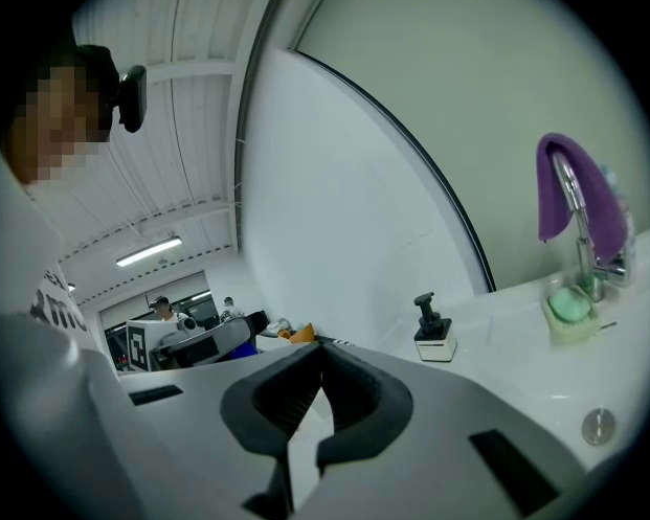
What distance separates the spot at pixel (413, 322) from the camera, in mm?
423 millimetres.

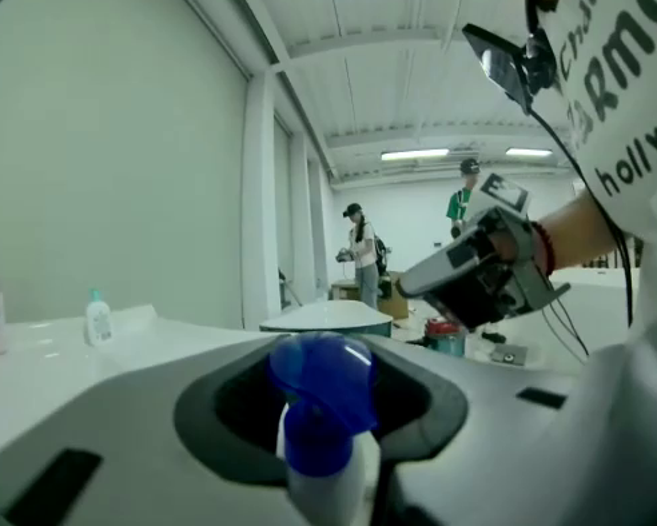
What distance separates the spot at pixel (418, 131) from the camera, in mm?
2393 millimetres.

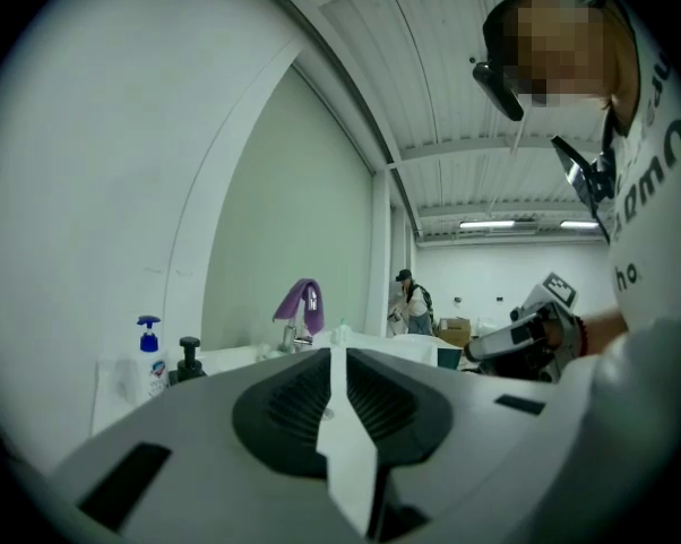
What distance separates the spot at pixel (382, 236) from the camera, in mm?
1795 millimetres.

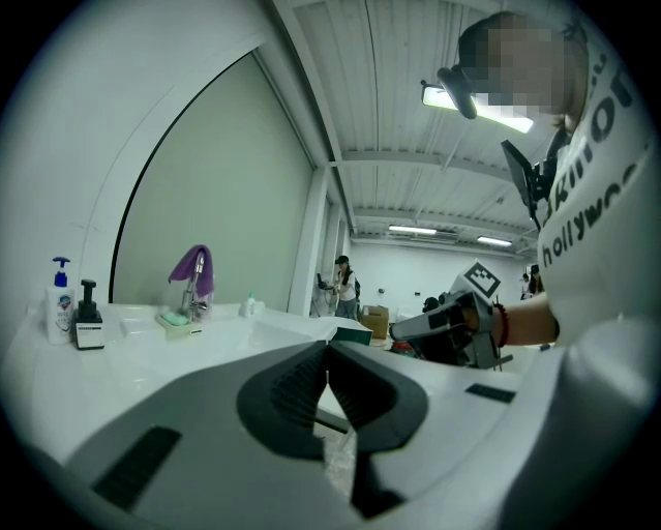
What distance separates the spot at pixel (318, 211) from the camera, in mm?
1824 millimetres.

